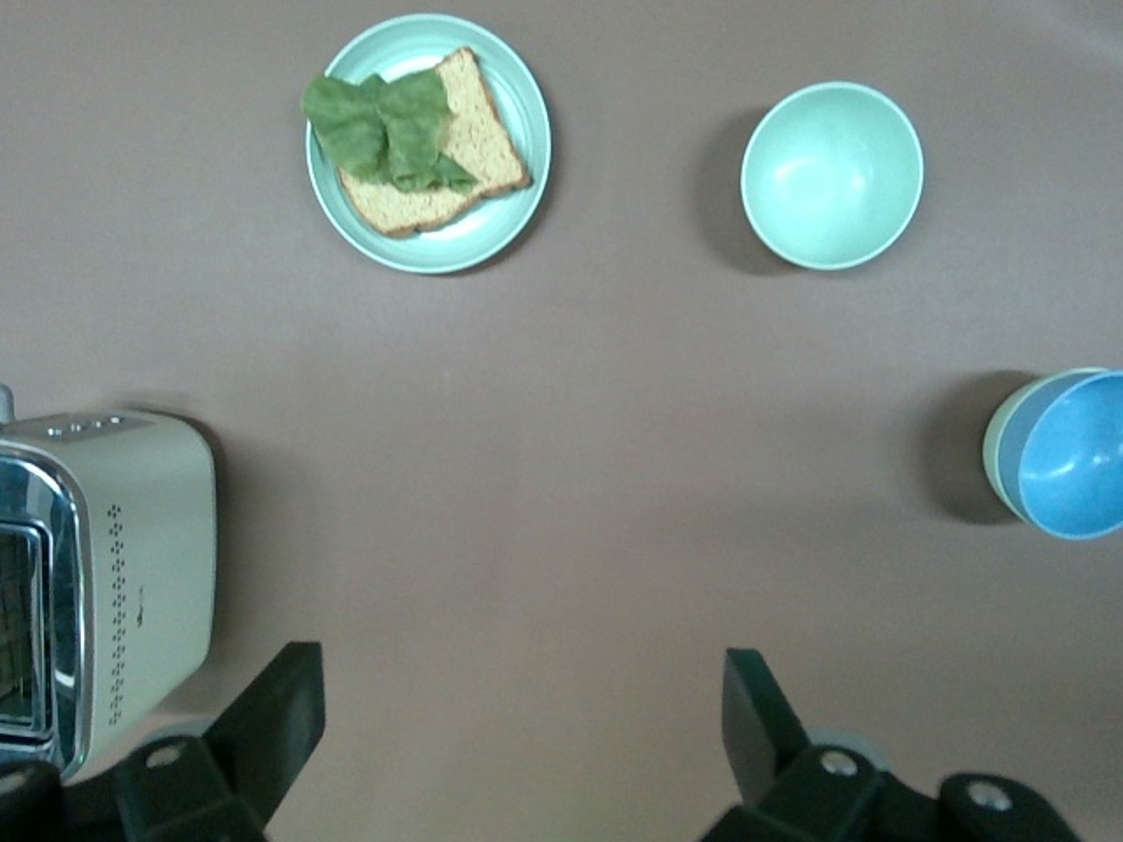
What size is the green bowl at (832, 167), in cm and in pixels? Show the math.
Actual size ≈ 13.6 cm
Edges: (831, 81), (831, 269)
Apparent size = 269 − 81 = 188 px
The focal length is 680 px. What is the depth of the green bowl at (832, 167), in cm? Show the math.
Distance = focal length × actual size ÷ apparent size = 680 × 13.6 ÷ 188 = 49.2 cm
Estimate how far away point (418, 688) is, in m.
0.638
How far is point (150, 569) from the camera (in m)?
0.514
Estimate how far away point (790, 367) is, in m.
0.580
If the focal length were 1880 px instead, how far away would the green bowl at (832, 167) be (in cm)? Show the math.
Distance = focal length × actual size ÷ apparent size = 1880 × 13.6 ÷ 188 = 136.0 cm
